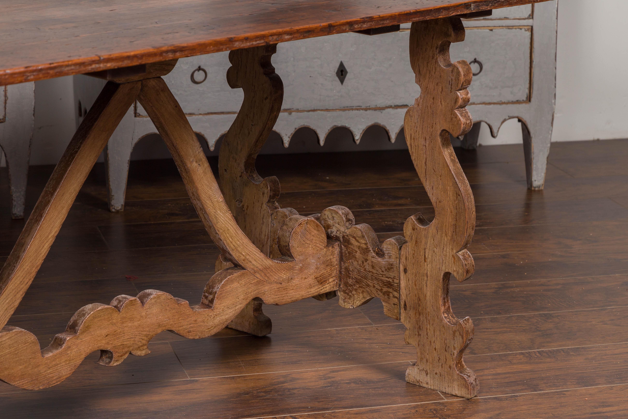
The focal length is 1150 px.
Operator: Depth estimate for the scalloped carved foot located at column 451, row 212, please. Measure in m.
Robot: About 2.04 m
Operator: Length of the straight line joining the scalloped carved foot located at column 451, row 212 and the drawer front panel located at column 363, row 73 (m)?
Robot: About 1.19 m
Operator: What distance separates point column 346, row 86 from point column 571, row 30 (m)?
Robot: About 1.05 m
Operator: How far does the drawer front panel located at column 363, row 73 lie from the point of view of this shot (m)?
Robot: About 3.16 m
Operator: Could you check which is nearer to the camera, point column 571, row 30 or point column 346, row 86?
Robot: Point column 346, row 86
